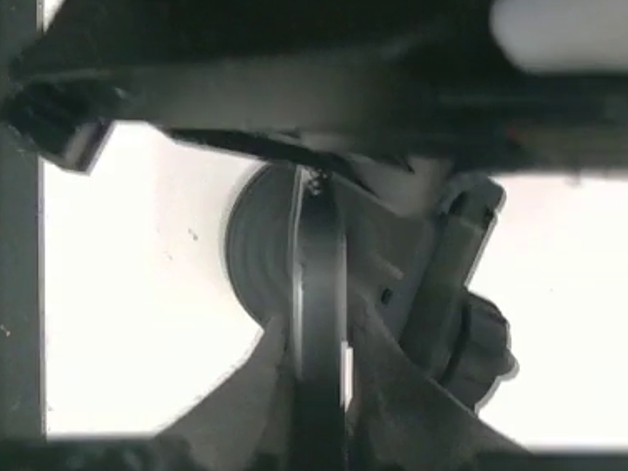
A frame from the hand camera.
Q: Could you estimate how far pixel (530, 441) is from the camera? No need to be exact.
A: Approx. 39 cm.
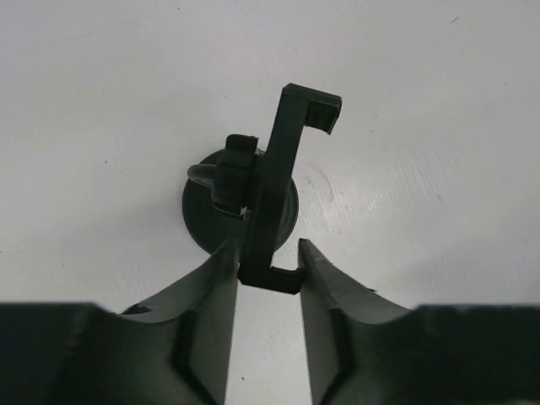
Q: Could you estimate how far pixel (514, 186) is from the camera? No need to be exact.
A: Approx. 36 cm.
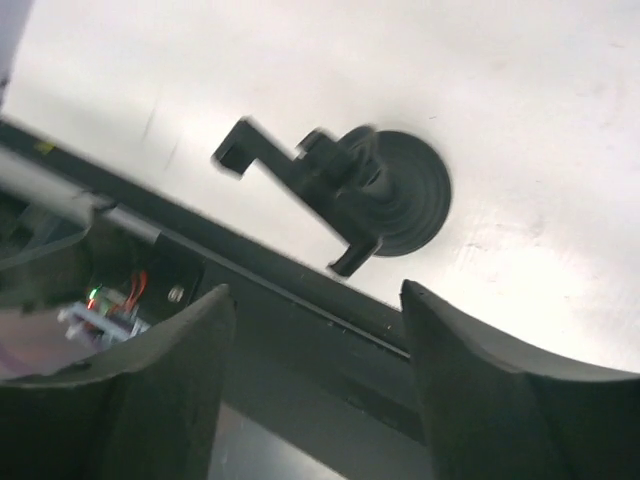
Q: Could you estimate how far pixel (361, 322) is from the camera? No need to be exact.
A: Approx. 36 cm.
